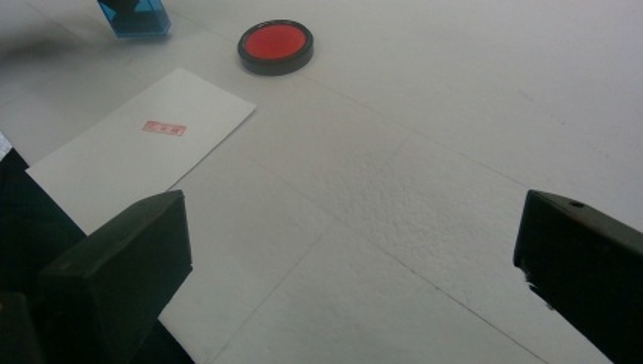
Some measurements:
Figure out whether the surface at column 596, row 229 or the surface at column 405, row 307 is nearer the camera.
a. the surface at column 596, row 229
b. the surface at column 405, row 307
a.
The surface at column 416, row 232 is it farther from camera than the surface at column 147, row 208?
a. No
b. Yes
b.
Depth reading at the surface at column 337, row 275?
a. 18.1 centimeters
b. 11.5 centimeters
c. 7.3 centimeters
a.
How far into the scene is the surface at column 583, row 260, counting from the camera?
a. 2.9 centimeters
b. 7.0 centimeters
c. 4.6 centimeters
d. 10.9 centimeters
b.
How far is the surface at column 619, row 75 from where the picture was taken?
a. 48.9 centimeters
b. 26.3 centimeters
b.
How far is the surface at column 619, row 75 from the surface at column 583, row 260?
a. 17.8 centimeters
b. 28.5 centimeters
b.
Determine the distance from the surface at column 596, row 229 to the surface at column 337, row 275.
a. 4.8 centimeters
b. 7.9 centimeters
c. 12.9 centimeters
c.
I'm wondering how far the surface at column 147, row 208 is from the surface at column 416, row 232.
a. 15.0 centimeters
b. 2.5 centimeters
c. 4.5 centimeters
d. 8.2 centimeters
a.
